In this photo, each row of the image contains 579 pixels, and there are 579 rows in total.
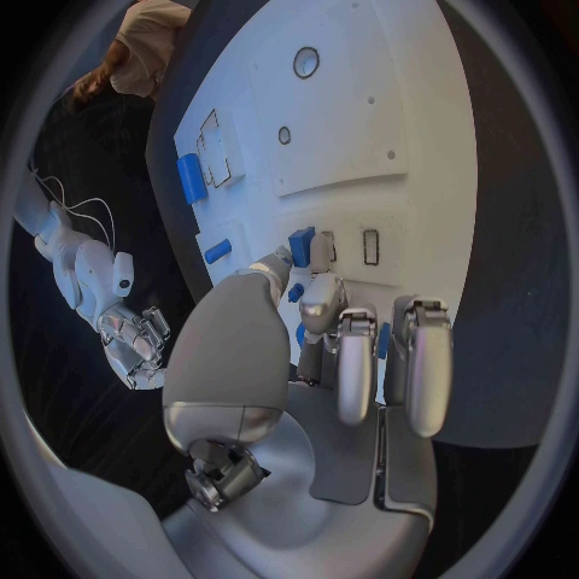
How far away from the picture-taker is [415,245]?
0.096 meters

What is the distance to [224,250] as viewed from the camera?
199 millimetres

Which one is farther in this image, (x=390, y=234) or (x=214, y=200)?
(x=214, y=200)

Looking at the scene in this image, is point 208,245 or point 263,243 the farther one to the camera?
point 208,245

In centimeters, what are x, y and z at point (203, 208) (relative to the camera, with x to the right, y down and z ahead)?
(-13.3, -9.8, 21.3)

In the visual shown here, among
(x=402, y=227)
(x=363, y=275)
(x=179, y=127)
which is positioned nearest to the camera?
(x=402, y=227)

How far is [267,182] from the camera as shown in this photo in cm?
14.0

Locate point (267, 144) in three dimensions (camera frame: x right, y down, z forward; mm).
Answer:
(-22, -101, 120)

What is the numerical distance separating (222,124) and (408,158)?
0.520 ft

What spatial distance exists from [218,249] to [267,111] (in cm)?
13.7

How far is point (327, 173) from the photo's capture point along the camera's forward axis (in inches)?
4.19

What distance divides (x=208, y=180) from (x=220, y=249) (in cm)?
7.0

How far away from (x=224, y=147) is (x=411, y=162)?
0.510 ft

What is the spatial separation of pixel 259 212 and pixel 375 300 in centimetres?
13.0

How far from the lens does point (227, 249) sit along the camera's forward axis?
0.201 m

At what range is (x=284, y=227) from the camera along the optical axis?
15.2 cm

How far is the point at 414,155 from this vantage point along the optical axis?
7.2 centimetres

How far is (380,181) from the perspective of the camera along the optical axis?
0.304 ft

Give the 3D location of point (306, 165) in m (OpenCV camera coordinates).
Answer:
(0.011, -0.076, 0.112)

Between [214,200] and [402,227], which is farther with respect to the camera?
[214,200]

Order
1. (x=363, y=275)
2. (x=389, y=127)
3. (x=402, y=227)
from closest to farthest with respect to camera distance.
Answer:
(x=389, y=127) → (x=402, y=227) → (x=363, y=275)

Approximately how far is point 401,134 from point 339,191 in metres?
0.055

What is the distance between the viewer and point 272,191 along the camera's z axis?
14.2cm
